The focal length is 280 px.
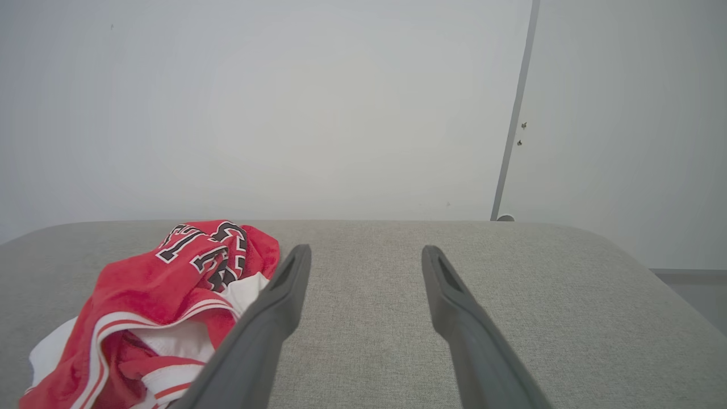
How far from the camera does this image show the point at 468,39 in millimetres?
502

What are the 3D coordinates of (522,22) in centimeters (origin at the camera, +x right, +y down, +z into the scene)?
(28.2, -32.1, 48.7)

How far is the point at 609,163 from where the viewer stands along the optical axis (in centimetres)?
63.3

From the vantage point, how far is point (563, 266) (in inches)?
13.86

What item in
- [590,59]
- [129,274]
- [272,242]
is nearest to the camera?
[129,274]

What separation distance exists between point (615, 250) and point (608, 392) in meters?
0.263

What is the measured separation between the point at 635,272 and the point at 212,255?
489mm

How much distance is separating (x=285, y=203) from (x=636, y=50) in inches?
31.30

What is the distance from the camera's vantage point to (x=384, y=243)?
397 millimetres

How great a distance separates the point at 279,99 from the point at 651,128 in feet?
2.633

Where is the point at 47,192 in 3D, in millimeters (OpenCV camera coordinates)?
(-800, -30, 678)

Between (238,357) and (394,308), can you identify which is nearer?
(238,357)

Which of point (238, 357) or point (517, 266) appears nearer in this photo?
point (238, 357)

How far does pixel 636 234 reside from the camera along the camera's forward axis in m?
0.707

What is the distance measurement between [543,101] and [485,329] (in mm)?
665

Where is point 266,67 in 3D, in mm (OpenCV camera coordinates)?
(-186, -262, 537)

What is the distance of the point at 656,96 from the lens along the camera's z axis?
0.566 m

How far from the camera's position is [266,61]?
0.532 m

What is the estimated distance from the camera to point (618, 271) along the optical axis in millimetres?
345

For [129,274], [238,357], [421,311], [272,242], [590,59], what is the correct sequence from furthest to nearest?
1. [590,59]
2. [272,242]
3. [421,311]
4. [129,274]
5. [238,357]

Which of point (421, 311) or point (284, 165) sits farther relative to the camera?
point (284, 165)

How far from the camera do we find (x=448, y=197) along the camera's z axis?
2.076 ft

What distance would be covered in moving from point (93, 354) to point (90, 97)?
64.5 centimetres
